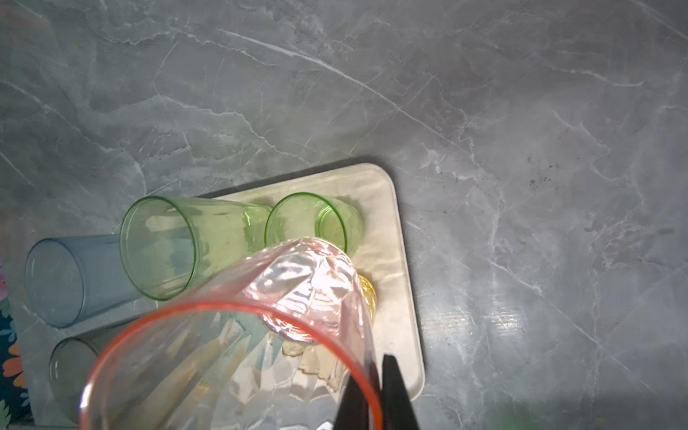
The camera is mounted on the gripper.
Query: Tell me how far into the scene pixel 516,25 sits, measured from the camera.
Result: 0.258 m
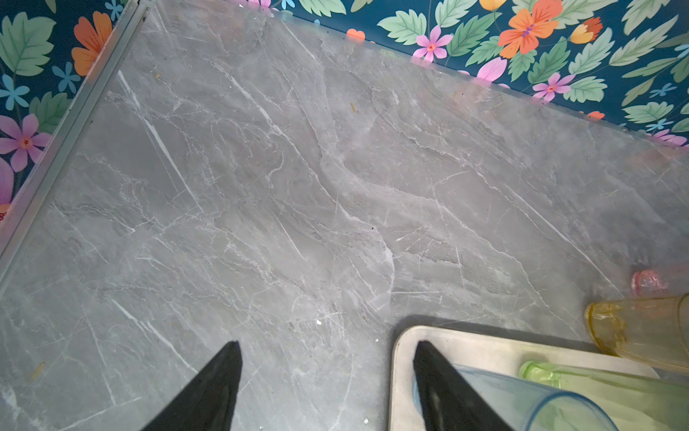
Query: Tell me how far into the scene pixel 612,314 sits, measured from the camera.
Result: 0.311 m
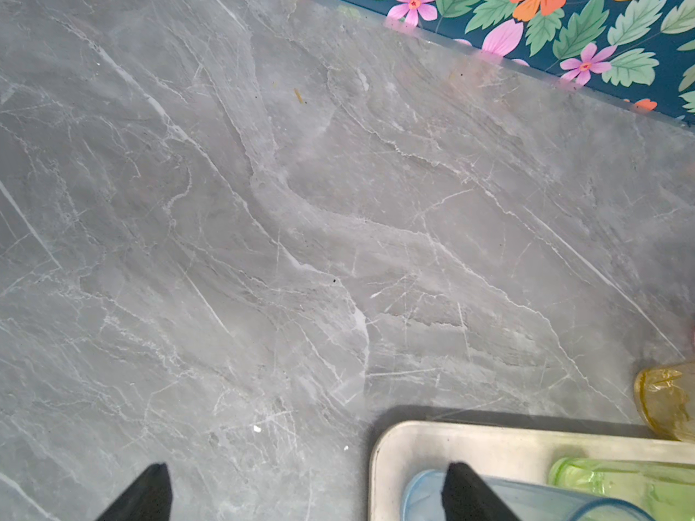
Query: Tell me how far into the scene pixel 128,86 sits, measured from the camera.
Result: 0.301 m
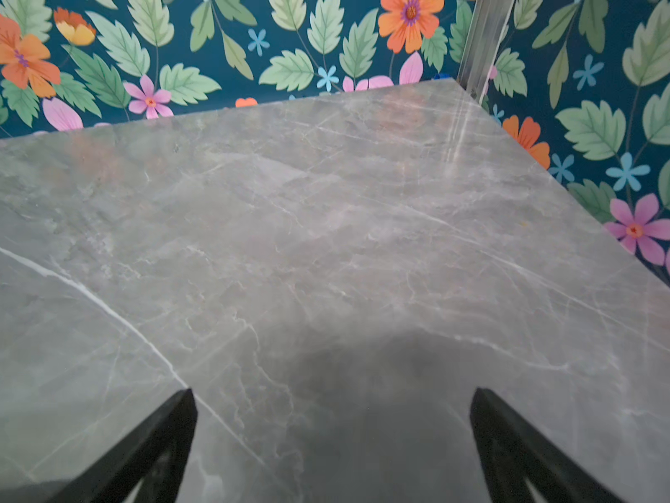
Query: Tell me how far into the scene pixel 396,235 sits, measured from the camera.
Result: 0.230 m
